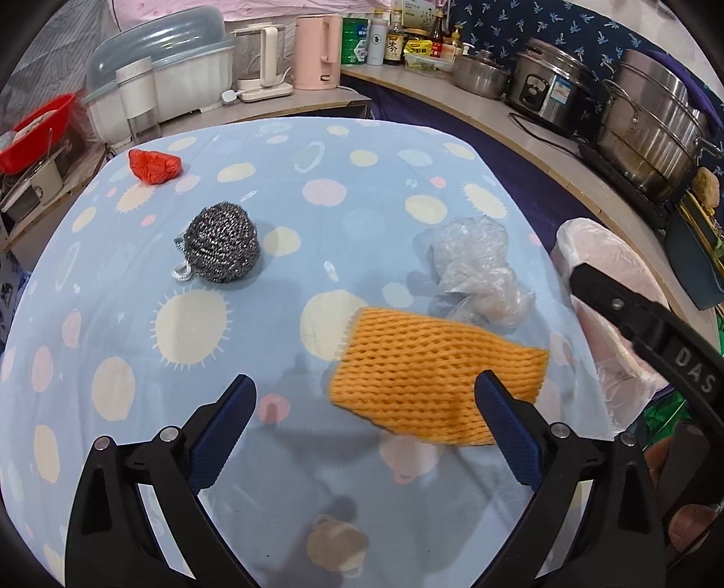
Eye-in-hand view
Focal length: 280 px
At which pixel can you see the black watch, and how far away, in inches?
I don't see a black watch.
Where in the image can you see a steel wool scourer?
[222, 249]
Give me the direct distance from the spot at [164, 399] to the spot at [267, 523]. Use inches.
Around 4.1 inches.
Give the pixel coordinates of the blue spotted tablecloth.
[362, 190]
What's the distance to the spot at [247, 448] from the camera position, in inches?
Roughly 5.4 inches from the viewpoint.
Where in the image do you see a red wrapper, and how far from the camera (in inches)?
[154, 165], 9.6 inches
